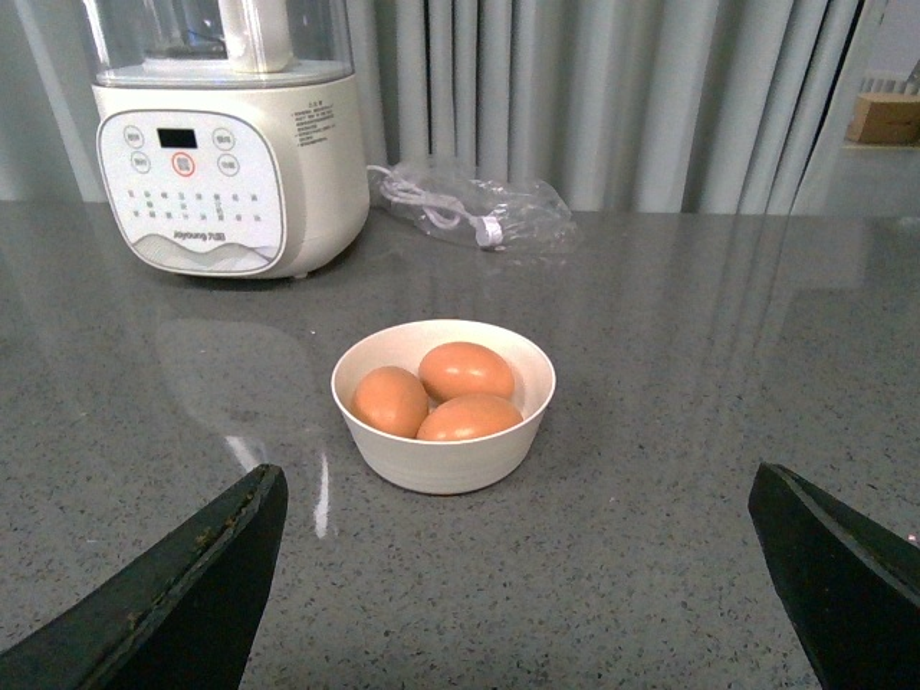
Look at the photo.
> Is the target, the bowl near x=443, y=456, left or right of where the fingers are?
left
> Tool tip moves 25 cm along its heading. Still short of the bowl near x=443, y=456 afterwards? Write 1 for yes and 0 for no.
0
